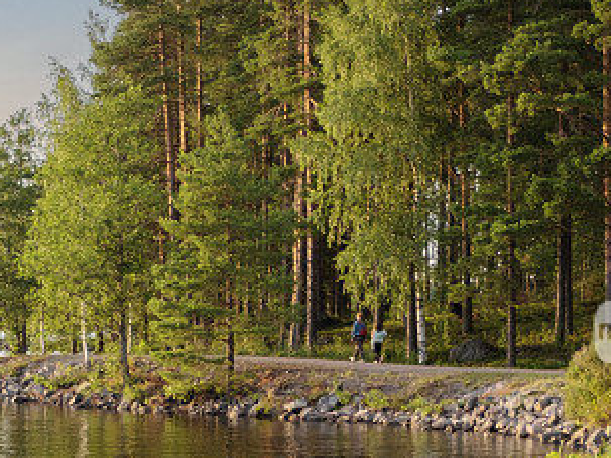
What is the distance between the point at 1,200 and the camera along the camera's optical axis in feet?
210

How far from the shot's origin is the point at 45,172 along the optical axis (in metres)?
52.8

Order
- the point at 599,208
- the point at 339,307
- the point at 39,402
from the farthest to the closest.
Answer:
the point at 339,307 > the point at 39,402 > the point at 599,208

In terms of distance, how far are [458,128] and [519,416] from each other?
15.0 m

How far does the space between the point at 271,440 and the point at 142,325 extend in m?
17.3

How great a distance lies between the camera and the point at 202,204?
48.2 m

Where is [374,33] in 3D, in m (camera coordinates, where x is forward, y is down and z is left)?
(43.04, -7.56, -2.61)

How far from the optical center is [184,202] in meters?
47.8

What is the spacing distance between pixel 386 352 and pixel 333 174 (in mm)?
9468

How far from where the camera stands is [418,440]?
33.2m

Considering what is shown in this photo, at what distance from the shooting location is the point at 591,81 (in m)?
41.4

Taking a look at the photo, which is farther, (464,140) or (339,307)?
(339,307)

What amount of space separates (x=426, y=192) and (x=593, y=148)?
6662 millimetres

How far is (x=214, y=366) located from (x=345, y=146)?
11.7m

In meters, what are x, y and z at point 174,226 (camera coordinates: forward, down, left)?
(46.97, -0.07, 5.78)

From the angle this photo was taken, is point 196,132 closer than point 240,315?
No

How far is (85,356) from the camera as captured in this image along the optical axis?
55032mm

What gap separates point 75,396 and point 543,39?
26.9 meters

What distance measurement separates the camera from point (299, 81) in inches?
1902

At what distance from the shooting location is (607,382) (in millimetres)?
29286

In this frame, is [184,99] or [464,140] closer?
[464,140]

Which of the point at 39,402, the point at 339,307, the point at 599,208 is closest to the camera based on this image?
the point at 599,208

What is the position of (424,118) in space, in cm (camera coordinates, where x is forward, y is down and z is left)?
(4411, -438, -472)
